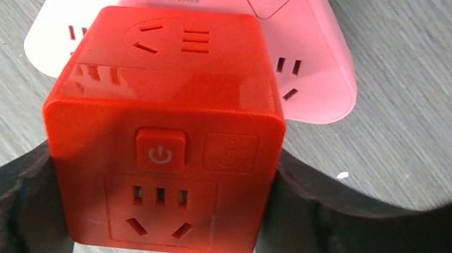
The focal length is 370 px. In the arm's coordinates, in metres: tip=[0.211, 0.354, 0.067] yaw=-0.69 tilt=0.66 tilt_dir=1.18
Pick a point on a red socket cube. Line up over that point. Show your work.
Red socket cube: pixel (167, 134)
Going straight down, the gripper lands at: (191, 96)
Error right in the picture ≈ 0.014 m, after correcting for the viewing angle (in raw pixels, the point is left of the landing spot)
Error up in the picture ≈ 0.022 m, after correcting for the viewing angle (in raw pixels, the point is below the landing spot)
Picture right, in the arm's axes = (cos(yaw), sin(yaw)) = (cos(-0.69), sin(-0.69)) = (0.771, -0.637)
Picture up, in the arm's axes = (-sin(yaw), cos(yaw)) = (0.637, 0.771)
Move = error right × picture right + error up × picture up = 0.014 × (0.771, -0.637) + 0.022 × (0.637, 0.771) = (0.025, 0.008) m
Goal = tip + move = (0.211, 0.354) + (0.025, 0.008) = (0.236, 0.362) m
Length of the move = √(0.025² + 0.008²) = 0.026 m
Lined up to begin with (within 0.02 m)? 0.026 ≥ 0.02, so no
